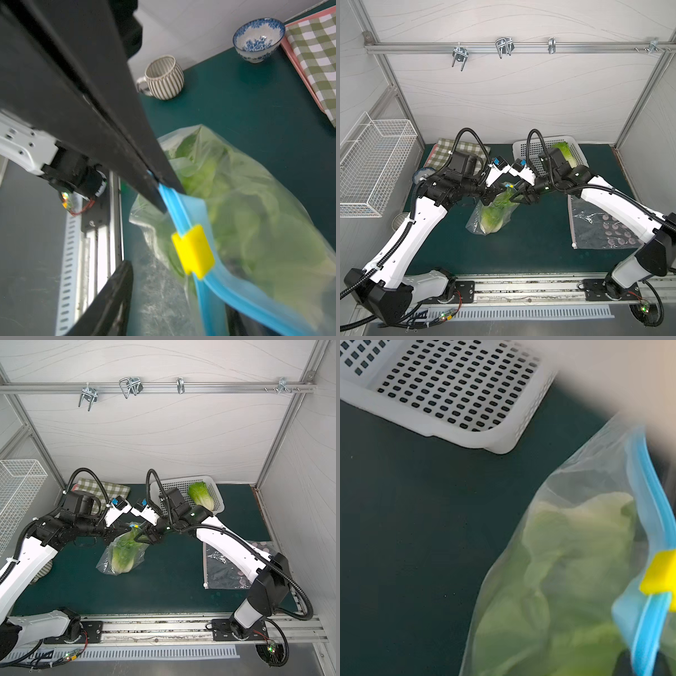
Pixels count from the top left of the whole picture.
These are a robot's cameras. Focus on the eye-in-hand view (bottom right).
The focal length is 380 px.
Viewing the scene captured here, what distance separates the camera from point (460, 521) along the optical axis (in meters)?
0.434

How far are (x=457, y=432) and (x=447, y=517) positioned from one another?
0.384 ft

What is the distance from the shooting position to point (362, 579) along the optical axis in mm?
439

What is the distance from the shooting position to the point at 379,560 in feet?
1.446

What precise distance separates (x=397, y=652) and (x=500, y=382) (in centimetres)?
28.1

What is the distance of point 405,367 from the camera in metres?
0.506

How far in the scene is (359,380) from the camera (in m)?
0.496

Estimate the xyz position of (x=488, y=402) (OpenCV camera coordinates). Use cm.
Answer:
(-1.9, -11.7, 46.8)

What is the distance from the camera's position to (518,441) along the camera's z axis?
44.6 centimetres

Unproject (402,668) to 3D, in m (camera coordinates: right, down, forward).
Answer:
(-0.082, 0.130, 0.402)

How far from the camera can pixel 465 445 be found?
13.51 inches

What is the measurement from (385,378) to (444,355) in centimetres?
7.0

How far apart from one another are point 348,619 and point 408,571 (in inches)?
2.35

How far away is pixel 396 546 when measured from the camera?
0.442m

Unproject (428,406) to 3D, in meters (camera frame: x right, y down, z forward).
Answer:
(-0.084, -0.111, 0.481)

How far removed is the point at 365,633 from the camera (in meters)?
0.421
